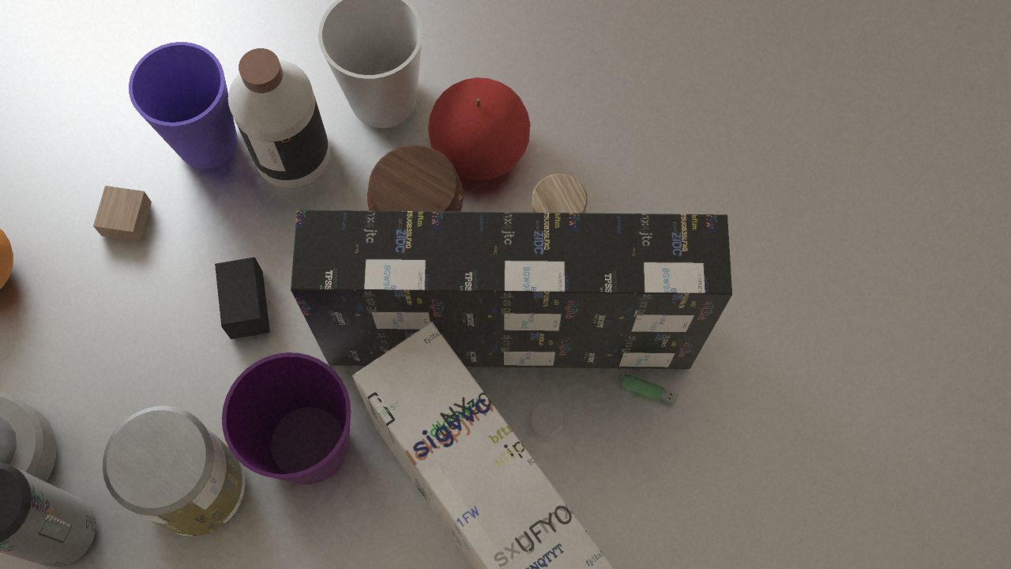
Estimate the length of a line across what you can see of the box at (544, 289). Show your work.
Actual size ≈ 28.2 cm
Edge pixels: (291, 287), (731, 292)
Size in the image = √((731 − 291)² + (292 − 287)²) = 440 px
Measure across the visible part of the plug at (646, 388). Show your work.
Actual size ≈ 4.4 cm
Edge pixels: (623, 379), (676, 400)
Size in the image = √((676 − 623)² + (400 − 379)²) = 57 px
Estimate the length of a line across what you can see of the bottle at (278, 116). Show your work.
Actual size ≈ 6.1 cm
Edge pixels: (239, 130), (316, 104)
Size in the image = √((316 − 239)² + (130 − 104)²) = 81 px
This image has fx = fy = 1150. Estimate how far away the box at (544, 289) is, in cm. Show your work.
Distance from the camera = focal length × actual size / size in the image = 1150 × 28.2 / 440 = 73.7 cm
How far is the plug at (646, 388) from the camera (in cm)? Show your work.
Distance from the camera = focal length × actual size / size in the image = 1150 × 4.4 / 57 = 88.8 cm
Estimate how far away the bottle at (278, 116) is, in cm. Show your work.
Distance from the camera = focal length × actual size / size in the image = 1150 × 6.1 / 81 = 86.6 cm
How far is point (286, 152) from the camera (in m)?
0.893
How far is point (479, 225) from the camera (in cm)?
75.1
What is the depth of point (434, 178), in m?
0.848
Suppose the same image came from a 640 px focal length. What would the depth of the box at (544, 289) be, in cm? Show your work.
Distance from the camera = focal length × actual size / size in the image = 640 × 28.2 / 440 = 41.0 cm
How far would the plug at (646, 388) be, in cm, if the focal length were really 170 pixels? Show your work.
Distance from the camera = focal length × actual size / size in the image = 170 × 4.4 / 57 = 13.1 cm
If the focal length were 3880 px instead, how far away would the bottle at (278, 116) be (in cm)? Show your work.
Distance from the camera = focal length × actual size / size in the image = 3880 × 6.1 / 81 = 292.2 cm
